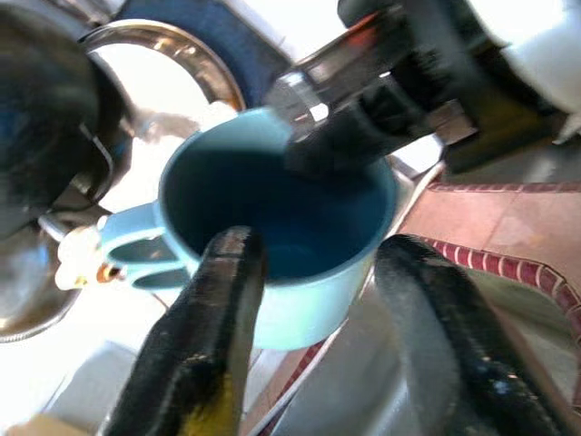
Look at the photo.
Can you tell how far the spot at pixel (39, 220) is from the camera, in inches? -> 15.6 inches
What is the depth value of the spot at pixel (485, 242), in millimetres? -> 334 millimetres
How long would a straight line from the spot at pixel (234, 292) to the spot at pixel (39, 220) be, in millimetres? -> 428 millimetres
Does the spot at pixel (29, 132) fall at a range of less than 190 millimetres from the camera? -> no
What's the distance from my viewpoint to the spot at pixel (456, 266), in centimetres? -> 7.9 centimetres
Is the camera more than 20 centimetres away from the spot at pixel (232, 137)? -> no
